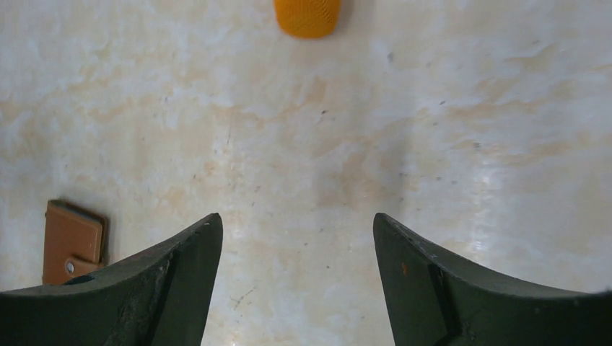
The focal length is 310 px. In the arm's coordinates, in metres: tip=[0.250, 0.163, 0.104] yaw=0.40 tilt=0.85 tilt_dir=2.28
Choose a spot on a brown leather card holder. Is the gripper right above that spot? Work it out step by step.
Brown leather card holder: at (75, 227)
Where the gripper would land: (340, 193)
Error right in the picture ≈ -0.261 m
Error up in the picture ≈ -0.044 m
Picture right, in the arm's axes = (cos(yaw), sin(yaw)) = (cos(0.40), sin(0.40)) = (0.921, 0.389)
Picture up, in the arm's axes = (-sin(yaw), cos(yaw)) = (-0.389, 0.921)
Move = error right × picture right + error up × picture up = -0.261 × (0.921, 0.389) + (-0.044) × (-0.389, 0.921) = (-0.223, -0.142) m
New position = tip + move = (0.250, 0.163) + (-0.223, -0.142) = (0.027, 0.021) m
Length of the move = √((-0.223)² + (-0.142)²) = 0.264 m
Lined up (within 0.02 m)? 0.264 ≥ 0.02, so no
